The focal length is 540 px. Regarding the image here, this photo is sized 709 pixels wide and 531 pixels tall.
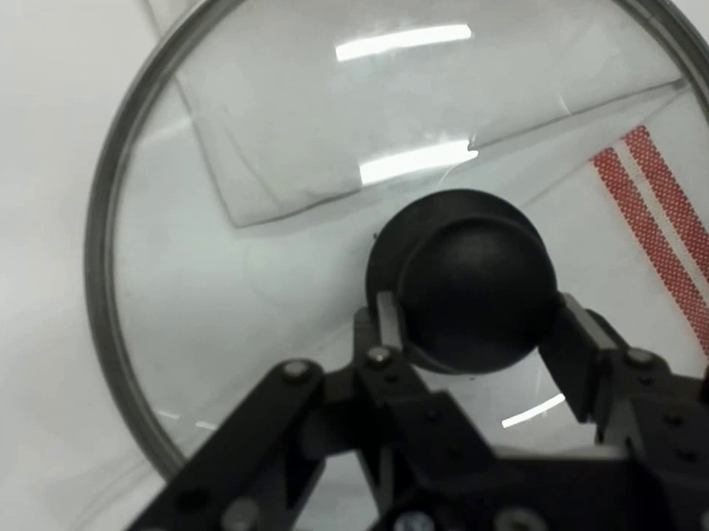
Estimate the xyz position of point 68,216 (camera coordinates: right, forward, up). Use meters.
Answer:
(-0.106, 0.206, 0.018)

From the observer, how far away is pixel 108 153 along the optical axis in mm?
197

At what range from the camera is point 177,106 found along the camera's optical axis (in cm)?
20.2

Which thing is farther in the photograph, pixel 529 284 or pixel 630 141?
pixel 630 141

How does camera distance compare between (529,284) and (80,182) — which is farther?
(80,182)

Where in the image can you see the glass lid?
(334, 250)

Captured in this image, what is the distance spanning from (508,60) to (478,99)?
1.9cm

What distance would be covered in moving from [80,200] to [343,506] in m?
0.158

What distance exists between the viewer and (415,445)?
9.0 cm

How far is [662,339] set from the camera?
22.2 cm

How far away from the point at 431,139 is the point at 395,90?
0.075 feet

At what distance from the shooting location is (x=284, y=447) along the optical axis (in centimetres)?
9.7

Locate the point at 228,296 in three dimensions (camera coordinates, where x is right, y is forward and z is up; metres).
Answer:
(-0.048, 0.211, -0.012)

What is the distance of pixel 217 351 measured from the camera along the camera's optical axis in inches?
8.41

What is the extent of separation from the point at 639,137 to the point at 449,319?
12.2 cm

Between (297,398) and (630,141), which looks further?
(630,141)

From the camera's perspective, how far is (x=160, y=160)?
204 millimetres

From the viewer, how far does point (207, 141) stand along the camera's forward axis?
20.4cm
